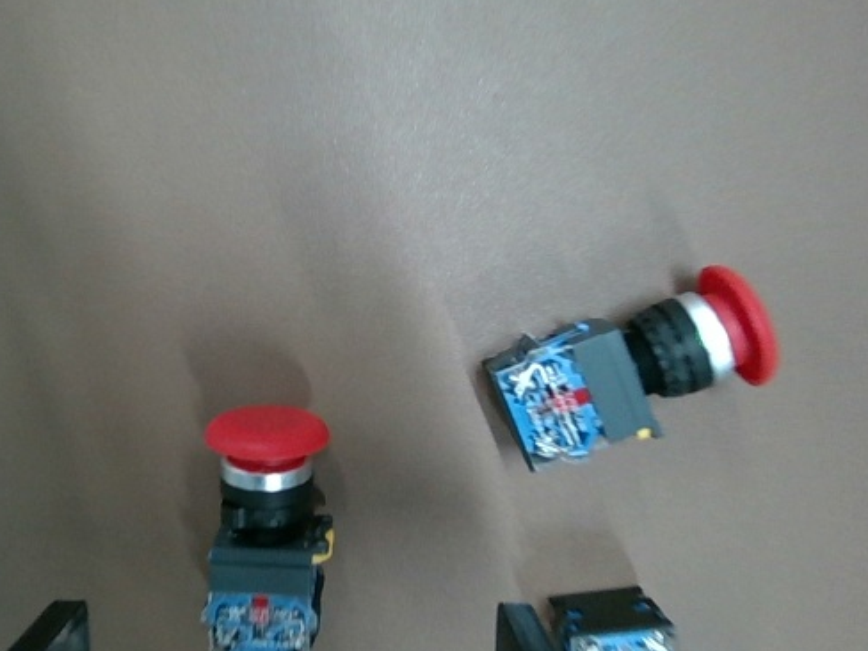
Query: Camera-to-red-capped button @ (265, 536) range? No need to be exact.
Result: 214mm.
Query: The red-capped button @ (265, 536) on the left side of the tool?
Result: Yes.
